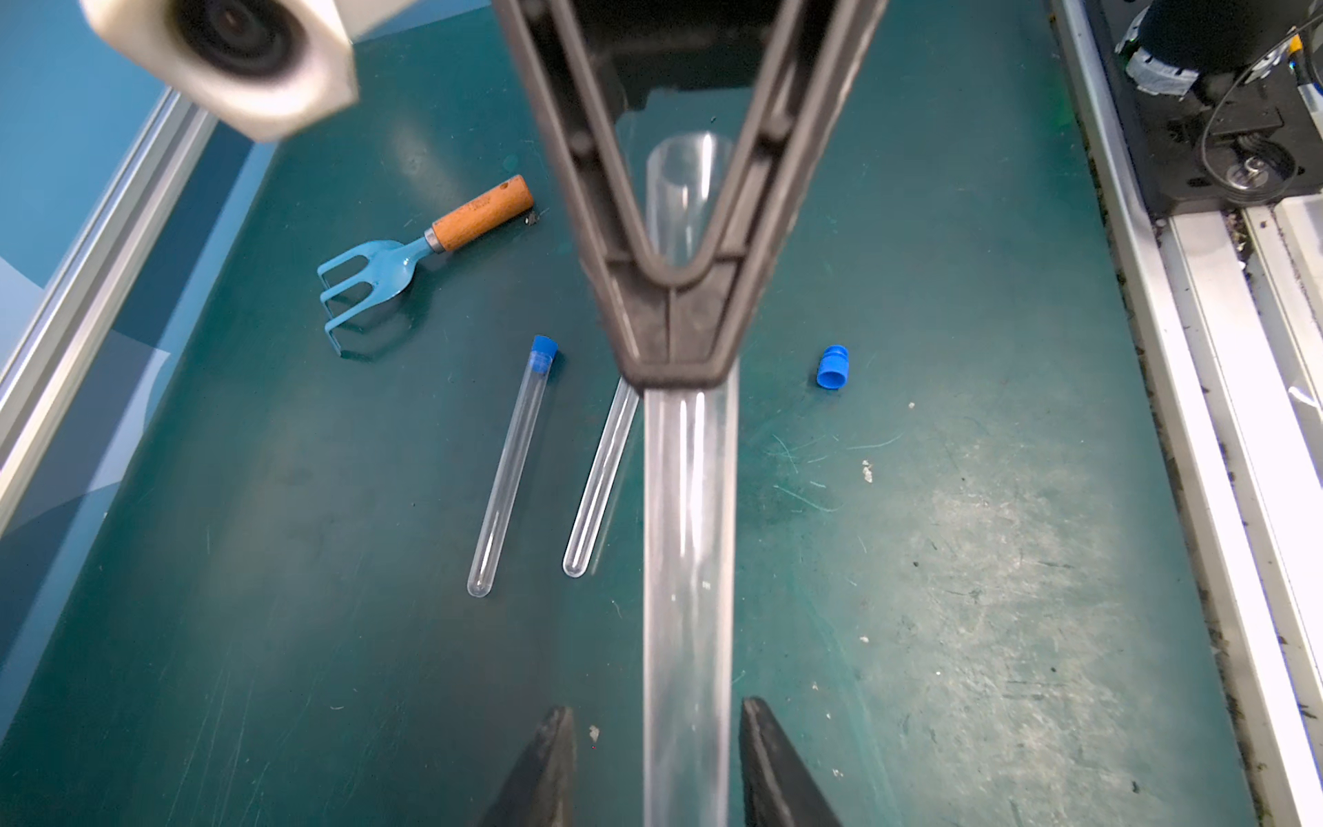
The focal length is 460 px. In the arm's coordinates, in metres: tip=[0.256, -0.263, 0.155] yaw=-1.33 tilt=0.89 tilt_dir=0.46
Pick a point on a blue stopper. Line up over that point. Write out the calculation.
Blue stopper: at (834, 369)
Spot straight below the gripper: (729, 678)
Error right in the picture ~ 0.068 m
Error up in the picture ~ 0.142 m
Picture right, in the arm's axes = (cos(yaw), sin(yaw)) = (cos(-1.33), sin(-1.33)) = (0.238, -0.971)
Picture up, in the arm's axes = (-sin(yaw), cos(yaw)) = (0.971, 0.238)
Move = error right * picture right + error up * picture up = 0.068 * (0.238, -0.971) + 0.142 * (0.971, 0.238) = (0.154, -0.032) m
Goal = tip + move = (0.256, -0.263) + (0.154, -0.032) = (0.410, -0.295) m
Length of the move = sqrt(0.154**2 + (-0.032)**2) = 0.157 m
Lined up to begin with (within 0.02 m)? 0.157 >= 0.02, so no
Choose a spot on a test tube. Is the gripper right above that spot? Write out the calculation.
Test tube: at (544, 349)
Spot straight below the gripper: (729, 678)
Error right in the picture ~ -0.106 m
Error up in the picture ~ 0.181 m
Picture right, in the arm's axes = (cos(yaw), sin(yaw)) = (cos(-1.33), sin(-1.33)) = (0.238, -0.971)
Picture up, in the arm's axes = (-sin(yaw), cos(yaw)) = (0.971, 0.238)
Move = error right * picture right + error up * picture up = -0.106 * (0.238, -0.971) + 0.181 * (0.971, 0.238) = (0.151, 0.146) m
Goal = tip + move = (0.256, -0.263) + (0.151, 0.146) = (0.407, -0.117) m
Length of the move = sqrt(0.151**2 + 0.146**2) = 0.210 m
Lined up (within 0.02 m)? 0.210 >= 0.02, so no
